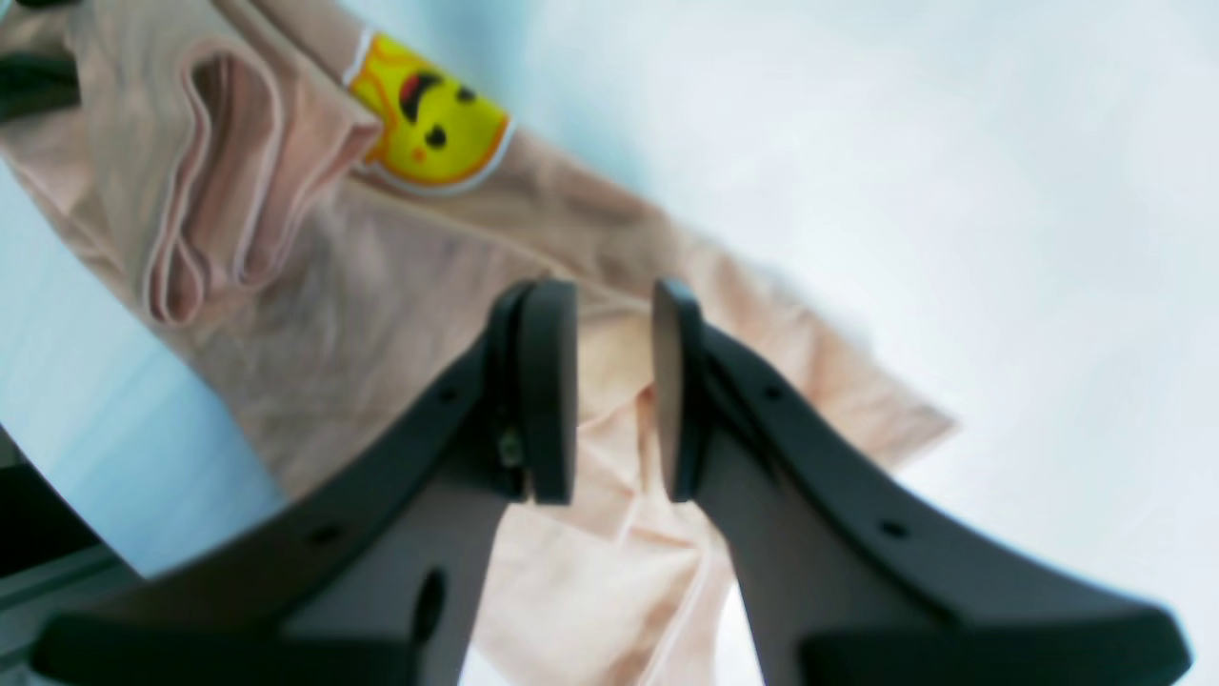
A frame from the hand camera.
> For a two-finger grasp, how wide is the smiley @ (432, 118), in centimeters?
6.8 centimeters
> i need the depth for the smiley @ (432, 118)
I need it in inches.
8.7 inches
